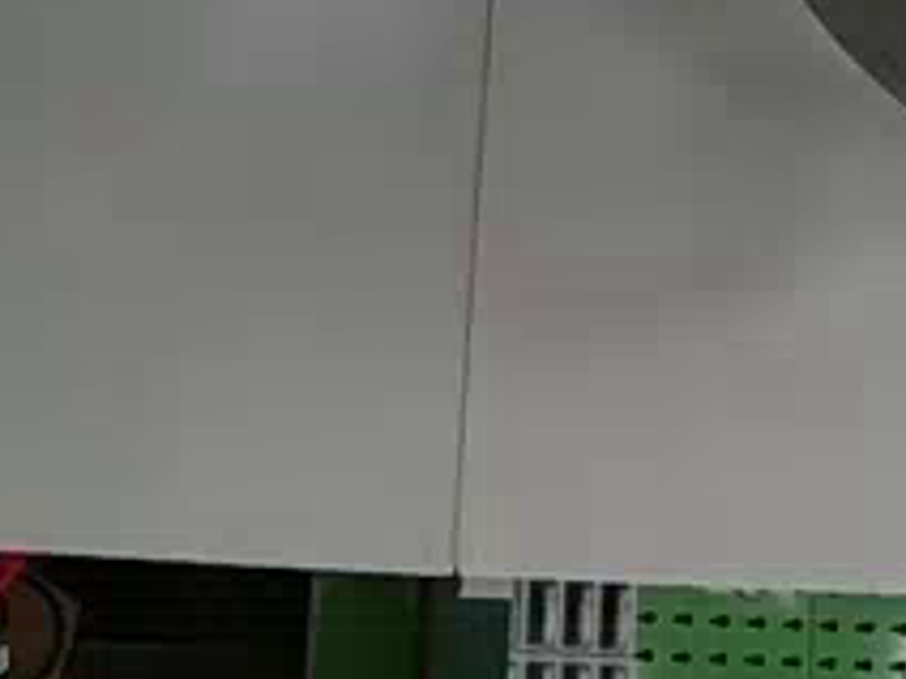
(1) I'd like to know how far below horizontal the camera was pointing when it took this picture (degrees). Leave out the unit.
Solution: 89
